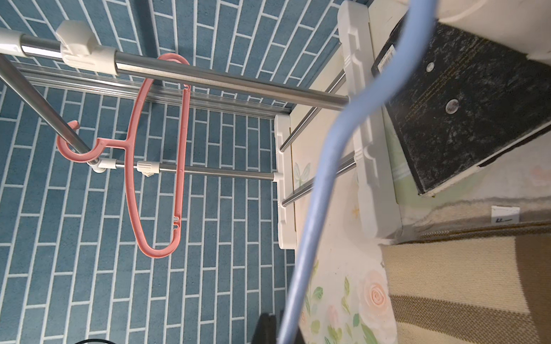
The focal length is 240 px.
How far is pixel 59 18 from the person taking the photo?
48.6 centimetres

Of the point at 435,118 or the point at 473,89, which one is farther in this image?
the point at 435,118

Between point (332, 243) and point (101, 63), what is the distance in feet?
1.515

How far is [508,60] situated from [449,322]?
24.1 centimetres

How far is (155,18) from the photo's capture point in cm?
49.9

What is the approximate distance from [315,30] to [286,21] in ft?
0.223

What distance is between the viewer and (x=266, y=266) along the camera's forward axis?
2.270ft

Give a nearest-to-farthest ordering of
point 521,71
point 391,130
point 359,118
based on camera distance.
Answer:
point 359,118, point 521,71, point 391,130

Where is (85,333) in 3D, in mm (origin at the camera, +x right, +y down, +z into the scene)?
(-424, 337, 509)

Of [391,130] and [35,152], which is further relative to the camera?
[35,152]

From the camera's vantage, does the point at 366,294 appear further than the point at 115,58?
Yes

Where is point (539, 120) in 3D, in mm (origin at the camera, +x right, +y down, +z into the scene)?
(216, -39, 203)

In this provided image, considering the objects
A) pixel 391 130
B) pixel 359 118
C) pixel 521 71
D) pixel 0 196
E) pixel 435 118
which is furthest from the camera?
pixel 0 196

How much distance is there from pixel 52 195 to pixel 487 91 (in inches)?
31.67

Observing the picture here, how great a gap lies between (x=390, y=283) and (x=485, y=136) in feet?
0.610

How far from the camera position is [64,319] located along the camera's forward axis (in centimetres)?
50.3

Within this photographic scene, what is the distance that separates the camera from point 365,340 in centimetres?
38.6

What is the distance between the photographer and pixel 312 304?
554 mm

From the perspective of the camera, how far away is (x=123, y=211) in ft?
1.949

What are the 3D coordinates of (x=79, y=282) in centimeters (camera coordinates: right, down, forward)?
(-44.9, 23.6, 52.8)

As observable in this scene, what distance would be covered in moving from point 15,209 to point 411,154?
0.790 meters

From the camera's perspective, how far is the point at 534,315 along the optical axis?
0.602ft

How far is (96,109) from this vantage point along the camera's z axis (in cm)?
63.9
